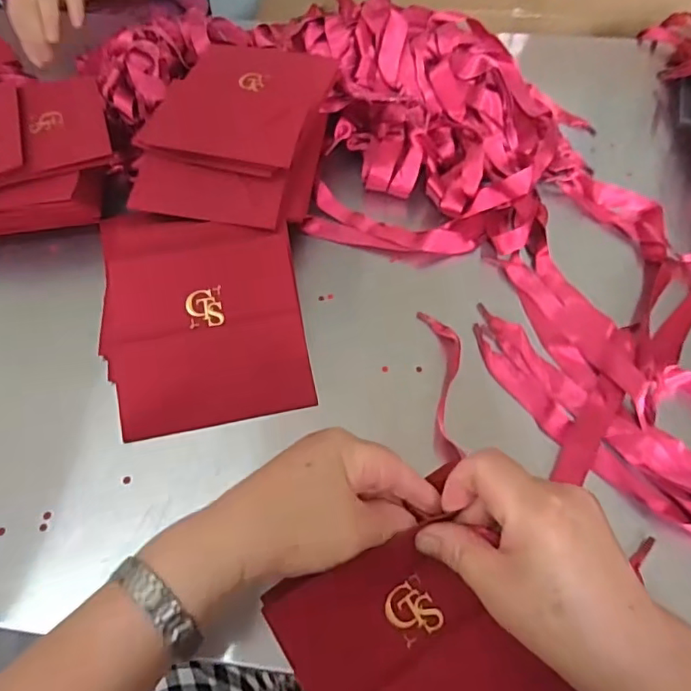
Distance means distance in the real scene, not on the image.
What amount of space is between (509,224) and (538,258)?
4.6 centimetres

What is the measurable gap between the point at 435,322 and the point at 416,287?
0.150 feet

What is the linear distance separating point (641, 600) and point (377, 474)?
0.13m

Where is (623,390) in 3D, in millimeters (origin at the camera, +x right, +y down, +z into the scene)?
(200, 30, 401)

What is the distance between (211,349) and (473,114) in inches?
13.25

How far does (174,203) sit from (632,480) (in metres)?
0.41

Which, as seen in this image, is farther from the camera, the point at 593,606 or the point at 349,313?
the point at 349,313

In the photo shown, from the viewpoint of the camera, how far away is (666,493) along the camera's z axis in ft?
1.23

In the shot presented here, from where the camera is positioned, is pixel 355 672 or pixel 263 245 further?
pixel 263 245

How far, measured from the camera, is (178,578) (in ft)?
0.80

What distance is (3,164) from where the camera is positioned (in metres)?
0.43

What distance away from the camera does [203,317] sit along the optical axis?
0.41 meters

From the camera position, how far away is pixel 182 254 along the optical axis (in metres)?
0.43

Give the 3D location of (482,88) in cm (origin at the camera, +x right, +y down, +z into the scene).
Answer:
(13.2, -24.9, 49.6)

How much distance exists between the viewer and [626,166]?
0.74 m

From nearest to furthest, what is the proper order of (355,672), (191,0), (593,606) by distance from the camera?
1. (593,606)
2. (355,672)
3. (191,0)

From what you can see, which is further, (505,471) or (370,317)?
(370,317)

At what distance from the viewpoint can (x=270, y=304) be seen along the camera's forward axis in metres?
0.42

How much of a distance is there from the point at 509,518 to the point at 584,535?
0.03 metres

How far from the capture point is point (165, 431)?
39.1 centimetres

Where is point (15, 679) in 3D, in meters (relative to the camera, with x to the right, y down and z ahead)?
(-0.130, 0.130, 0.222)

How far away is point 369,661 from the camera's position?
31.4 centimetres

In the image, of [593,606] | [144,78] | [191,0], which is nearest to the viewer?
[593,606]
